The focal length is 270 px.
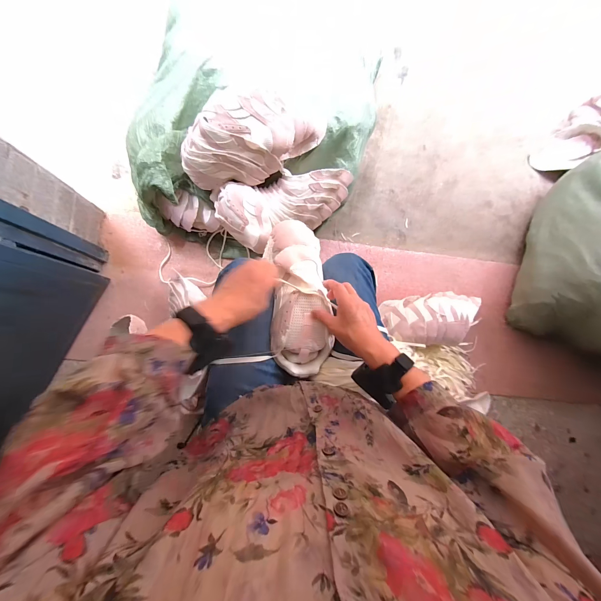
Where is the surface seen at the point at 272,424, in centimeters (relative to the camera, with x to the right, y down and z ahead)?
(-3.9, 17.2, 37.4)

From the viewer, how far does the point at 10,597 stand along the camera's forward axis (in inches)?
5.67

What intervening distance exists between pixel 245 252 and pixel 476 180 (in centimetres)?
102.5

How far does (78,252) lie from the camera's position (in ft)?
2.535

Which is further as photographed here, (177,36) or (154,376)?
(177,36)

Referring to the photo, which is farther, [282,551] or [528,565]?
[528,565]

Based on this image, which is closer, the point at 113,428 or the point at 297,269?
the point at 113,428

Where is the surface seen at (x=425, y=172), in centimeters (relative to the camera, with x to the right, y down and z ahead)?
(52.1, -53.1, 112.0)

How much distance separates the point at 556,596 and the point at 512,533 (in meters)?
0.042

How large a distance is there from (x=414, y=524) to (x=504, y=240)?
1269mm

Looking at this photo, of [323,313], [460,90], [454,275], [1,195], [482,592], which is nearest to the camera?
[482,592]

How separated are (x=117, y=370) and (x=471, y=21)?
228.8 centimetres

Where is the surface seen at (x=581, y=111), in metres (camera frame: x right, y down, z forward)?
(1.217, -0.816, 1.165)

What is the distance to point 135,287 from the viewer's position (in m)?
0.892

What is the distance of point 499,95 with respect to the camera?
1294mm

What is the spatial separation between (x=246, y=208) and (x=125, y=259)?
1.590 feet

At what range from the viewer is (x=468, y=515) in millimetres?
213

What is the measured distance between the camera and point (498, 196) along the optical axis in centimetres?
112.9

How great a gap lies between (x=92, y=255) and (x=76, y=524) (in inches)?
33.54

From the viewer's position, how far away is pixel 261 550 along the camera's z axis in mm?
179

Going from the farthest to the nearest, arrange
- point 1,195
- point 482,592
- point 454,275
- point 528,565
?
point 454,275 → point 1,195 → point 528,565 → point 482,592

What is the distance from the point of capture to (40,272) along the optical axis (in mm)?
630

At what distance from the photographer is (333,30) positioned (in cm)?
90.5
